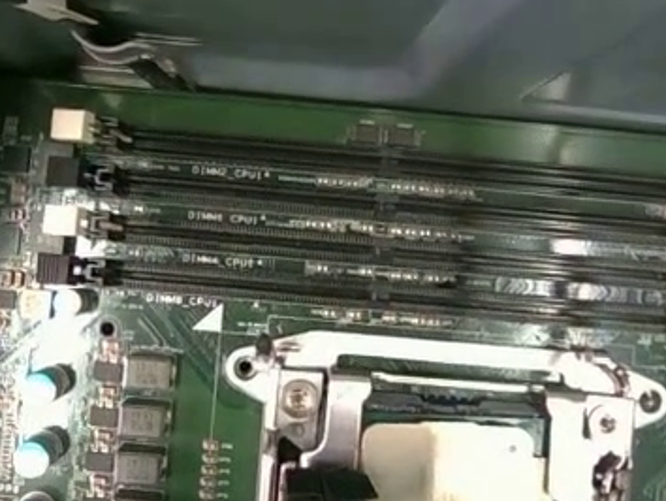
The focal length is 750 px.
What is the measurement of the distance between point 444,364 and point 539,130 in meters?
0.06

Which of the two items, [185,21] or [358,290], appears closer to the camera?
[185,21]

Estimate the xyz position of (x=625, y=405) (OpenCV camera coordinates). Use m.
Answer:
(0.066, 0.035, 0.175)

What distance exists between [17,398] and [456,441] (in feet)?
0.32

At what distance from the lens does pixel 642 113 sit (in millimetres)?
174

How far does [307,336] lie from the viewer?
17.2 centimetres

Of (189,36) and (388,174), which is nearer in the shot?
(189,36)

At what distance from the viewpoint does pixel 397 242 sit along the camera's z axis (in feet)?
0.57

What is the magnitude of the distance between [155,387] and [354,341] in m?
0.05

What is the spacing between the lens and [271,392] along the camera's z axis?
16.8 centimetres

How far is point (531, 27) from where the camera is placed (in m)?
0.12

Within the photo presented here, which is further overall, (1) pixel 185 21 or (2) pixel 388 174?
(2) pixel 388 174

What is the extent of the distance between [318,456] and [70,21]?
10.3cm

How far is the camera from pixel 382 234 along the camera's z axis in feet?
0.57

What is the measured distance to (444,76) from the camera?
15.5 cm

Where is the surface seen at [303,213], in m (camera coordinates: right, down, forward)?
(-0.007, -0.009, 0.172)

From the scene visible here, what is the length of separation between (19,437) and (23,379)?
0.043 ft

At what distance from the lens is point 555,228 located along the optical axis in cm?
17.7

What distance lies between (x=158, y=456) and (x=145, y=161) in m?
0.07

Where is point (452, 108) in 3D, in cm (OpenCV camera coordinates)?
(2.8, -3.3, 17.5)

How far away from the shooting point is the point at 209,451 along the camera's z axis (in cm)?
17.0
